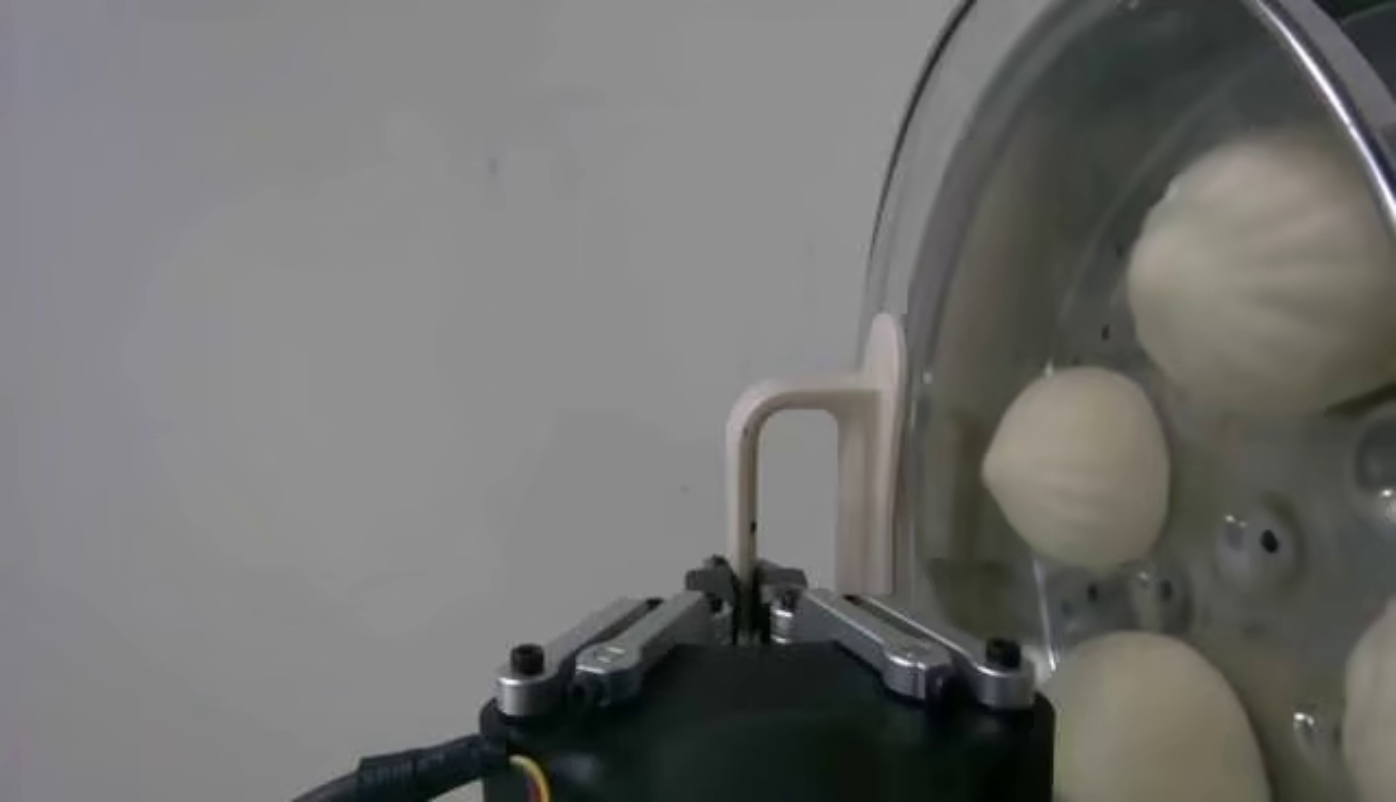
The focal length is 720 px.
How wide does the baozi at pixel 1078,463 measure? roughly 65 millimetres
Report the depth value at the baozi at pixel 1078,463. roughly 256 millimetres
